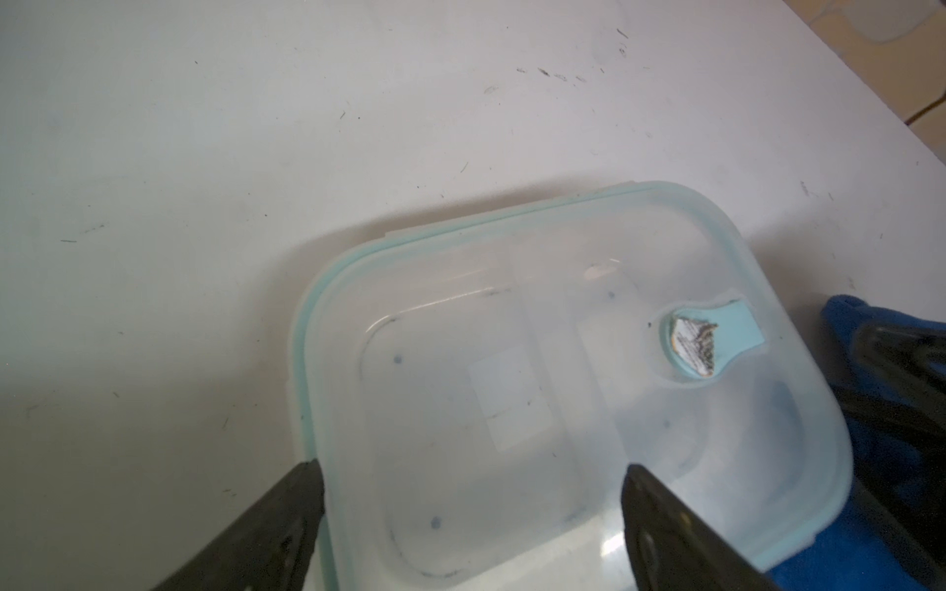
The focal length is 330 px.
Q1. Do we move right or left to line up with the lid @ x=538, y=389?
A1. Right.

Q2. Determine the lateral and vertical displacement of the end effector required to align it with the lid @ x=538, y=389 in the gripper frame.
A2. Right: 3.6 centimetres and down: 3.5 centimetres.

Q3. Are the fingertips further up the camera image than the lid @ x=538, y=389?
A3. No.

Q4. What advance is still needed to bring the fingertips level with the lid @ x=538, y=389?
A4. 7.6 centimetres.

